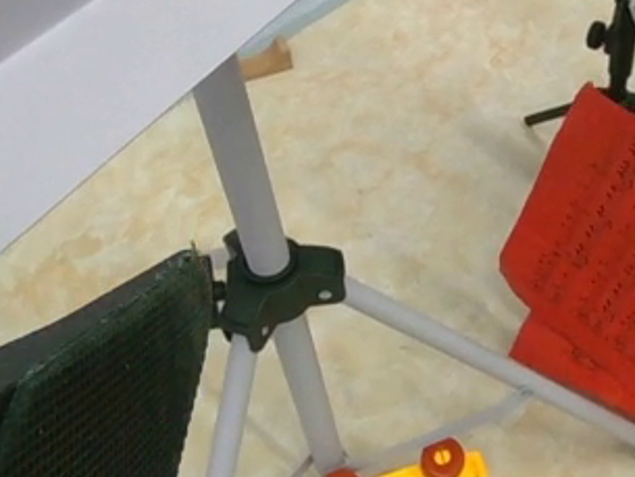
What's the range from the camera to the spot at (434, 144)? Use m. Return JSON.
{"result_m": 0.800}
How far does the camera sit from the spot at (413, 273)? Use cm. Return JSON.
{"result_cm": 71.8}
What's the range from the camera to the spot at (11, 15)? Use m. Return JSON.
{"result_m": 0.197}
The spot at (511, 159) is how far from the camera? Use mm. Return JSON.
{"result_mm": 778}
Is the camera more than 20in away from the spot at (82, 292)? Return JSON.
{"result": true}
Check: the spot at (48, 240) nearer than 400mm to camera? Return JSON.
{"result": false}
